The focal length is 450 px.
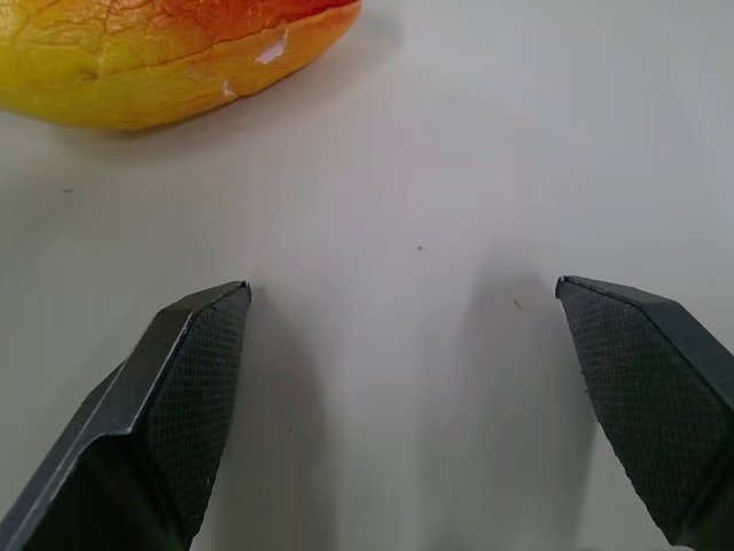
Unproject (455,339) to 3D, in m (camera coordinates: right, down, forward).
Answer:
(0.021, 0.014, 0.101)

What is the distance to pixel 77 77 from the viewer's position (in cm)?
9.4

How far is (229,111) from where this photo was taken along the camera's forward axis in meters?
0.131

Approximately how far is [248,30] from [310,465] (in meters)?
0.097

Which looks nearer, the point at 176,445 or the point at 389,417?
the point at 176,445

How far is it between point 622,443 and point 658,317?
22mm

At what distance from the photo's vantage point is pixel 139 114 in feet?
0.354

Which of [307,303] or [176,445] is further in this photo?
[307,303]

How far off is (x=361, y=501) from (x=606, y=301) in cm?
5.8

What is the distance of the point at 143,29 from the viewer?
9.3cm

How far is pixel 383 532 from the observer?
0.265ft

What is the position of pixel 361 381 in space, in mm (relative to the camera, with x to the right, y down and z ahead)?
(0, 22, 95)

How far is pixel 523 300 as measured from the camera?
10.6cm

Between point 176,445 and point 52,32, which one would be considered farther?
point 52,32

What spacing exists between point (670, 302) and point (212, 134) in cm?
11.5

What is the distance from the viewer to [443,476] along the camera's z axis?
3.39 inches

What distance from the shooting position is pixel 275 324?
10.1 centimetres

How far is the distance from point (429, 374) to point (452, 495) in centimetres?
2.4

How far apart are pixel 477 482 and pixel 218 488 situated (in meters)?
0.048

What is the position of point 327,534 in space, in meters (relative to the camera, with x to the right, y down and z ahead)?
(-0.006, 0.046, 0.080)

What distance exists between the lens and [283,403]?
0.301 ft
